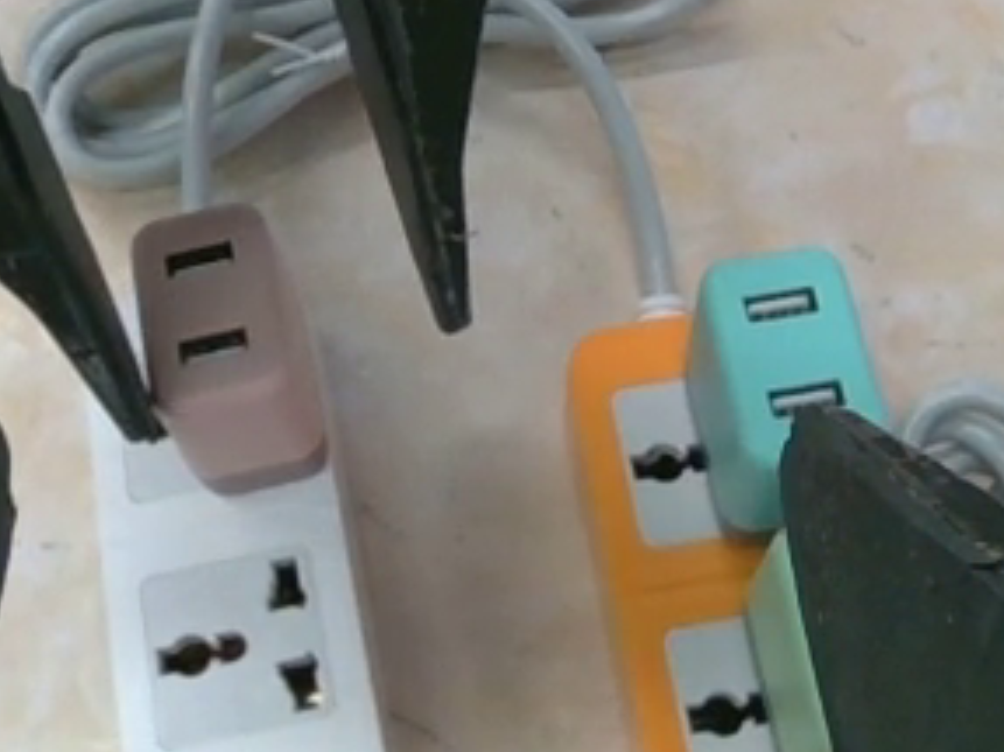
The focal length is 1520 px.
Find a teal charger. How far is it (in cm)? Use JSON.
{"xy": [774, 334], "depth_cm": 26.0}
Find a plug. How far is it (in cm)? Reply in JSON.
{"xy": [229, 351], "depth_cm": 26.7}
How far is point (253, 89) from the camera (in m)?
0.369
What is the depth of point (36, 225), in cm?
22.1
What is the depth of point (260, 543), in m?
0.295
